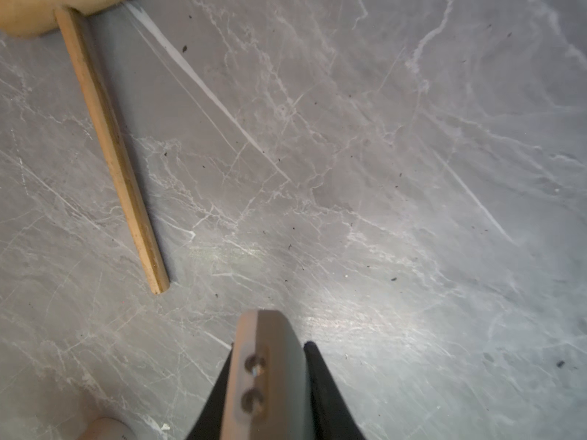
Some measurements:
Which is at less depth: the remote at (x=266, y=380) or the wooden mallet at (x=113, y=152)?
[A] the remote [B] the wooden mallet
A
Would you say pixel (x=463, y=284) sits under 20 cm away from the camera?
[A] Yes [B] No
A
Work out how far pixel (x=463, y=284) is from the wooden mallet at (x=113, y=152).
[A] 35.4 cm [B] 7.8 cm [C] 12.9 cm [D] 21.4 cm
D
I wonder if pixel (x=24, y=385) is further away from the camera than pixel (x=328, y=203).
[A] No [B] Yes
B
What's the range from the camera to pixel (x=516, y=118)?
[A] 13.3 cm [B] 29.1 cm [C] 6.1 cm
A
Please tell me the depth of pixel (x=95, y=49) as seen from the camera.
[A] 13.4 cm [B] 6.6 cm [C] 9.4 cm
A
